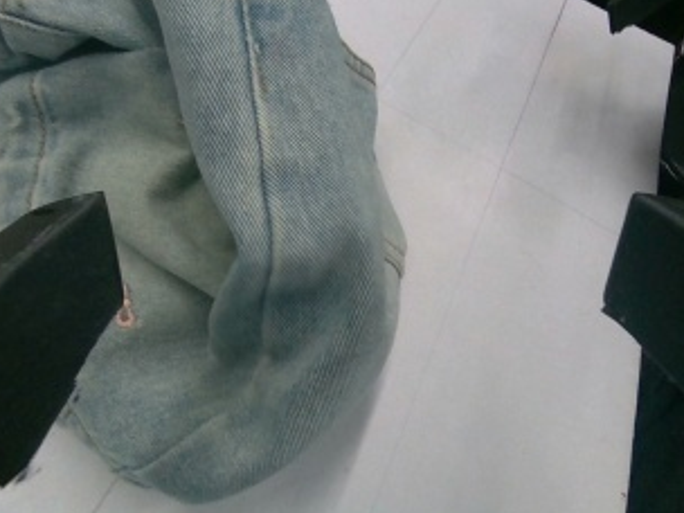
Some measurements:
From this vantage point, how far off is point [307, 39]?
5.4 inches.
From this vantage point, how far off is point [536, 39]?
15.5 inches.
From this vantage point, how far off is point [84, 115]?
6.6 inches.
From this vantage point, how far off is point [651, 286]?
3.2 inches.
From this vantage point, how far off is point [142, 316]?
6.1 inches.
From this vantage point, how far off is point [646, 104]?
15.4 inches.
